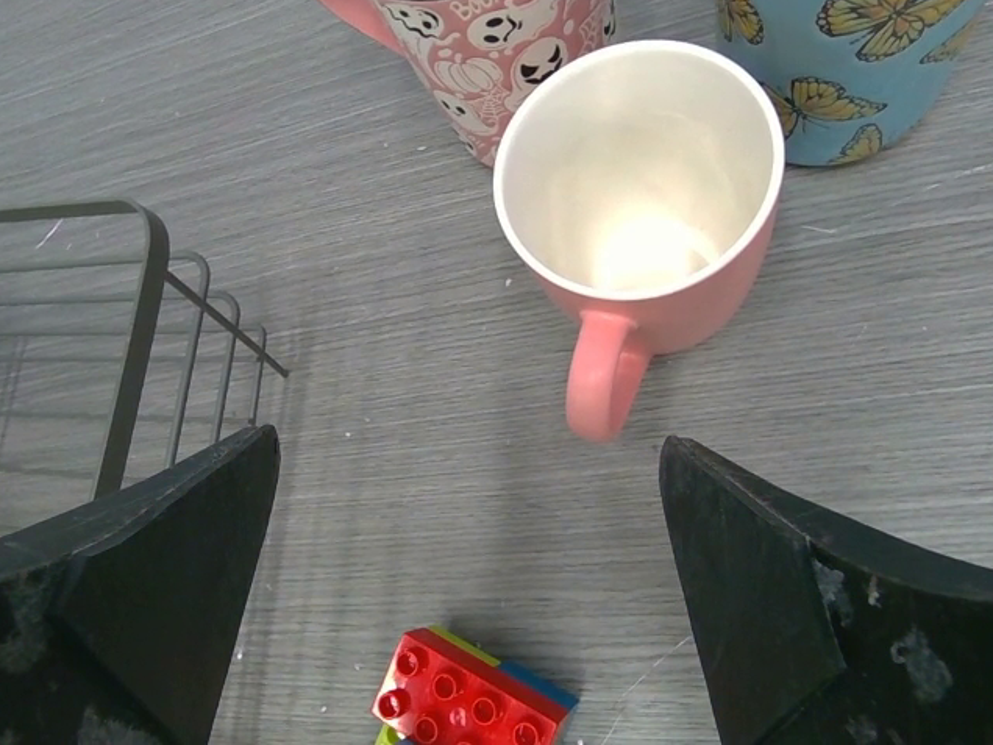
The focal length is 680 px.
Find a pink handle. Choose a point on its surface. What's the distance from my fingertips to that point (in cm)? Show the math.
Where the fingertips would meet: pixel (463, 449), depth ≈ 14.9 cm
Pink handle: pixel (608, 366), depth ≈ 19.3 cm
Ahead = object depth - fingertip depth = 19.3 - 14.9 = 4.4 cm
Right of the fingertips ≈ 4.0 cm
Down from the fingertips ≈ -1.9 cm
Straight-line distance = √(ahead² + right² + down²) = √(4.4² + 4.0² + (-1.9)²) = 6.2 cm
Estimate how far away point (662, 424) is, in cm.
27.3
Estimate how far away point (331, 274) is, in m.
0.344
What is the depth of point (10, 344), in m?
0.410
